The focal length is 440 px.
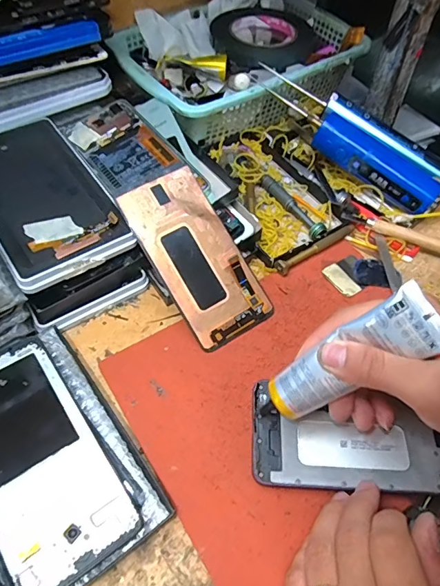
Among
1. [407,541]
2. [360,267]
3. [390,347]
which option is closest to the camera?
[407,541]

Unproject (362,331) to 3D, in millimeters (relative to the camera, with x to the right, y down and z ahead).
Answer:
(84, 23, 258)

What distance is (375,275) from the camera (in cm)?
38.7

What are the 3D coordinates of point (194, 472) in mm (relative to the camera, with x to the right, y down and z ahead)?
(-17, 119, 289)

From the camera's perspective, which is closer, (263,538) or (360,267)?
(263,538)

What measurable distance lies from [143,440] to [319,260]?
0.217 m

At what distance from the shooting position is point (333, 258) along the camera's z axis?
0.400 m

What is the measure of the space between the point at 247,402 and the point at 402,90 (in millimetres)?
368

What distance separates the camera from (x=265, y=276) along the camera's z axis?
0.391 metres

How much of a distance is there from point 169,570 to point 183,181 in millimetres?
280

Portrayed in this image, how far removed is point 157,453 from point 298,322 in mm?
151

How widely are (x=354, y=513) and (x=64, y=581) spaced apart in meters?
0.164

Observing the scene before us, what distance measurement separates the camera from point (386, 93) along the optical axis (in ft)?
1.500

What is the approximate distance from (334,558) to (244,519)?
0.063 m

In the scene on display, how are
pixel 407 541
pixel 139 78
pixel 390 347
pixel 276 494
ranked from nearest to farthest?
pixel 407 541, pixel 390 347, pixel 276 494, pixel 139 78

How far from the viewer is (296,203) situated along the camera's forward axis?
1.420ft

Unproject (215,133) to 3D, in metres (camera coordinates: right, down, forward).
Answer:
(-0.005, -0.170, 0.465)

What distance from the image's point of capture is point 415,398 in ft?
0.774

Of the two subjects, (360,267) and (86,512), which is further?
(360,267)

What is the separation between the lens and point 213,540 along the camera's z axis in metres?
0.266

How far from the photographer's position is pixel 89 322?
0.363m

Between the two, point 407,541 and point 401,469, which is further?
point 401,469

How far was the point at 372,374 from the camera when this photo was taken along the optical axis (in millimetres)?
245
